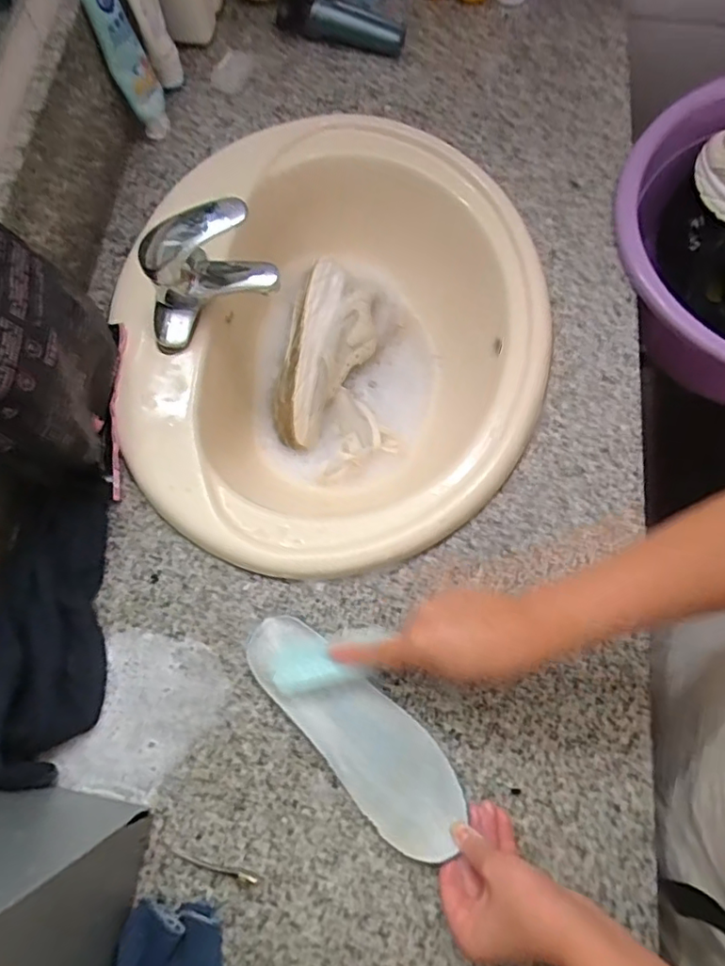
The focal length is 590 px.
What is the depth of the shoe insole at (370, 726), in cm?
49.9
